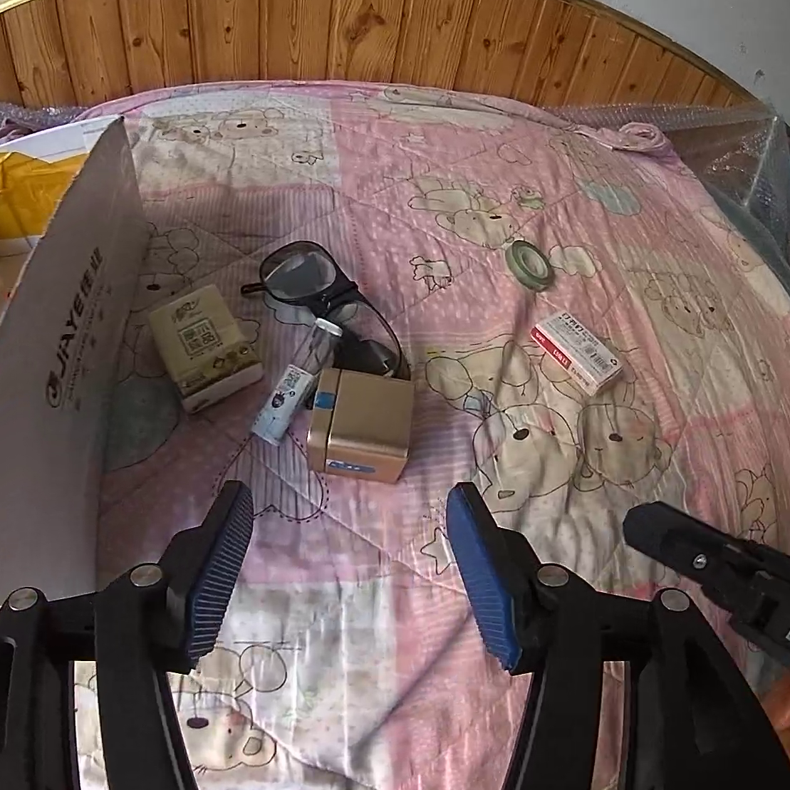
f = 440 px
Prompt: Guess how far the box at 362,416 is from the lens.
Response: about 22.2 centimetres

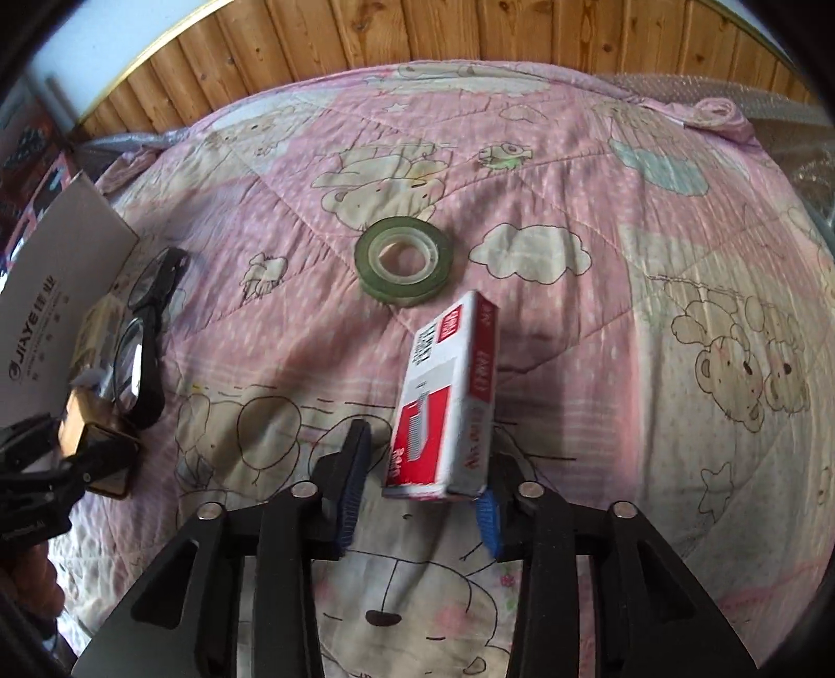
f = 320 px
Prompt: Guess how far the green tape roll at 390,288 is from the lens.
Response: about 15.1 centimetres

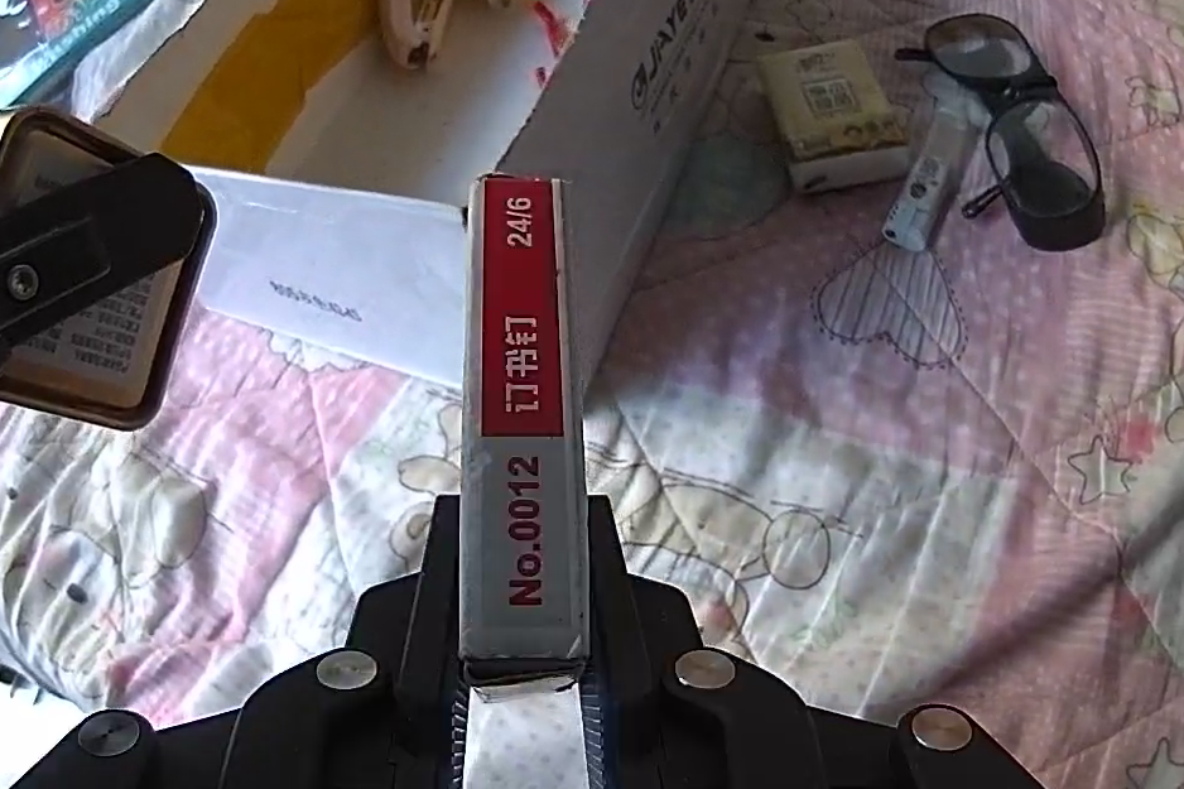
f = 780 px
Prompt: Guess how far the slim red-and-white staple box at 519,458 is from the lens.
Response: about 9.2 centimetres

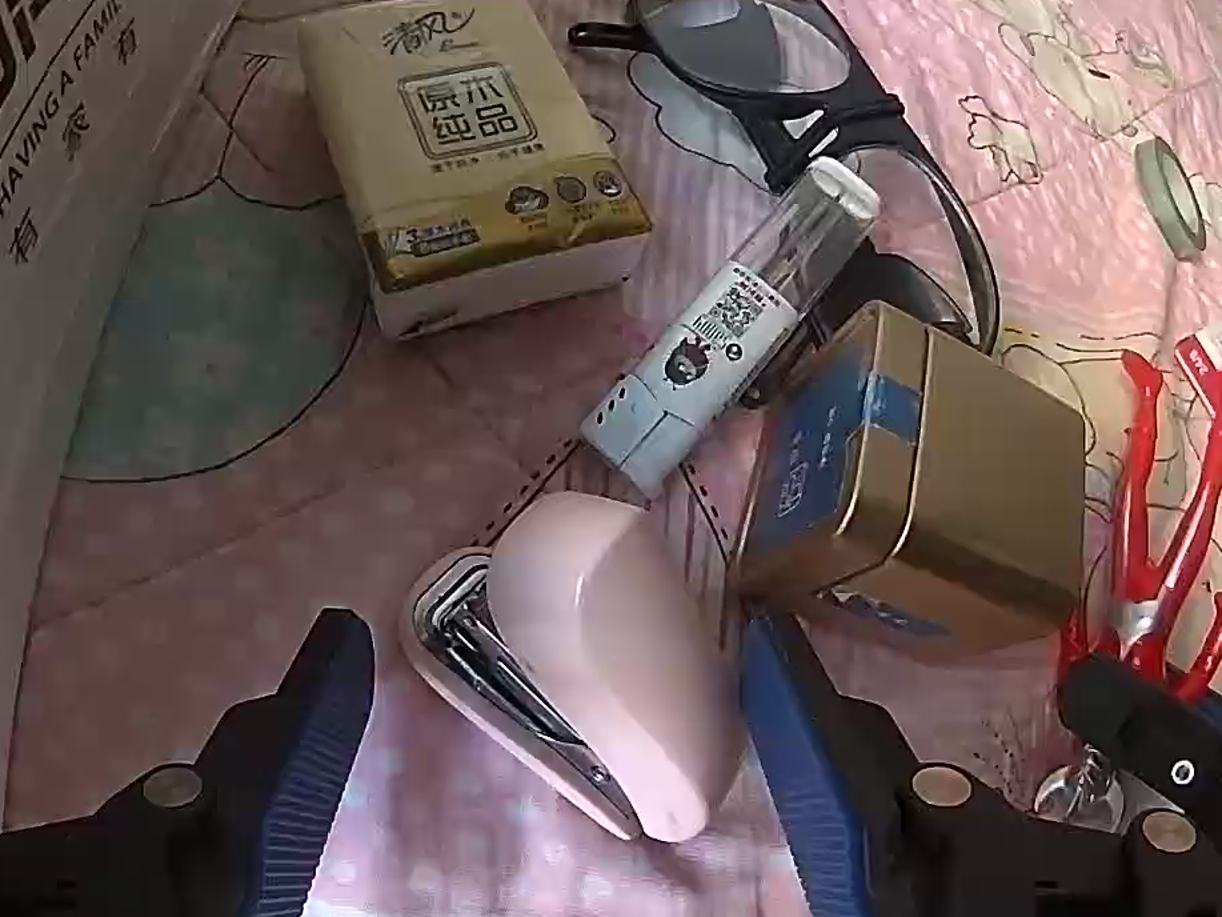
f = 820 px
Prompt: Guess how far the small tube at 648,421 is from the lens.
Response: about 15.4 centimetres

